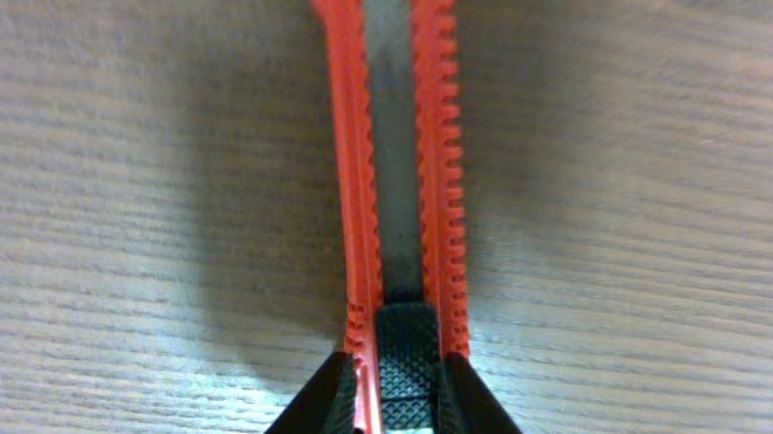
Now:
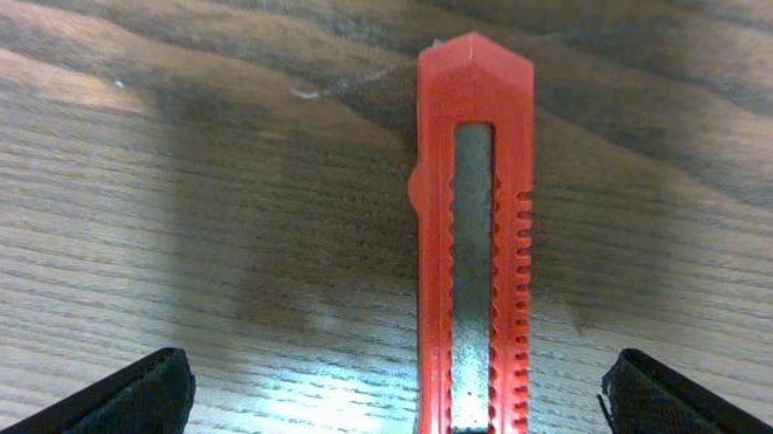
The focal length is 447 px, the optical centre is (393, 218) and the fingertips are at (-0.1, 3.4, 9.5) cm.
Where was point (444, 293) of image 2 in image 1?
[360, 110]
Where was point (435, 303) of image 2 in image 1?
[350, 122]
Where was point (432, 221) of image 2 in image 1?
[340, 21]
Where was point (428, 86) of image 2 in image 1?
out of view
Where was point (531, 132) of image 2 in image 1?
out of view
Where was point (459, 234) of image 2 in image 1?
[374, 42]
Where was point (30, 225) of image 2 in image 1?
out of view
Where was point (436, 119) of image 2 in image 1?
out of view
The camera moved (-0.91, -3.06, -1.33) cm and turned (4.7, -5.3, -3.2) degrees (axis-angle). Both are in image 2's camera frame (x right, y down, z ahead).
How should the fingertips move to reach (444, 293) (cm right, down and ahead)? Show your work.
Match in image 1: (360, 110)
Lens distortion: small
Corrected for the turn = (360, 110) rotated by (-4.7, 5.3, 3.2) degrees = (407, 148)
Shift in y = 148 - 293 = -145 px
Pixels from centre = 148 - 218 = -70 px
Depth = (focal length * move down - pixels from centre * move ahead) / shift = (447 * (-3.06) - (-70) * (-1.33)) / (-145) = (-1367.82 - 93.1) / (-145) = -1460.92 / (-145) = 10.1 cm
Right of the camera = (x - centre x) * depth / focal length = (444 - 393) * 10.1 / 447 = 1.2 cm
Down from the camera = (y - centre y) * depth / focal length = (293 - 218) * 10.1 / 447 = 1.7 cm
From the fingertips = (right, down, depth) - fingertips = (1.2, 1.7, 10.1) - (-0.1, 3.4, 9.5) = (1.3, -1.7, 0.6) cm
Between the fingers? maybe
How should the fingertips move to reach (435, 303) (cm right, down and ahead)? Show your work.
Match in image 1: (350, 122)
Lens distortion: small
Corrected for the turn = (350, 122) rotated by (-4.7, 5.3, 3.2) degrees = (396, 159)
Shift in y = 159 - 303 = -144 px
Pixels from centre = 159 - 218 = -59 px
Depth = (focal length * move down - pixels from centre * move ahead) / shift = (447 * (-3.06) - (-59) * (-1.33)) / (-144) = (-1367.82 - 78.47) / (-144) = -1446.29 / (-144) = 10.0 cm
Right of the camera = (x - centre x) * depth / focal length = (435 - 393) * 10.0 / 447 = 0.9 cm
Down from the camera = (y - centre y) * depth / focal length = (303 - 218) * 10.0 / 447 = 1.9 cm
From the fingertips = (right, down, depth) - fingertips = (0.9, 1.9, 10.0) - (-0.1, 3.4, 9.5) = (1.0, -1.5, 0.5) cm
Between the fingers? maybe
